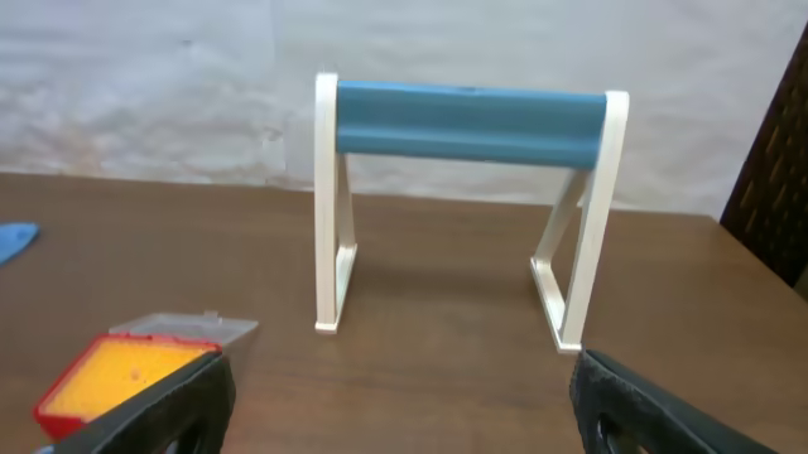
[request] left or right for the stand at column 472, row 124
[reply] Right
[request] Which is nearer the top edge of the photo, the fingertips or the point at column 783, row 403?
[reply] The fingertips
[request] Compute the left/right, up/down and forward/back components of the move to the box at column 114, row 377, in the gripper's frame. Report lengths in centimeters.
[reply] 26 centimeters to the left, 21 centimeters down and 18 centimeters forward
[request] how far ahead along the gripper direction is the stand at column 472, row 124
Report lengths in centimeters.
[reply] ~34 centimeters
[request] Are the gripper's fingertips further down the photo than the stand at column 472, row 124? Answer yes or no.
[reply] Yes
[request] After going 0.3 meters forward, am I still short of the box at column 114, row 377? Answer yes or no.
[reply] No
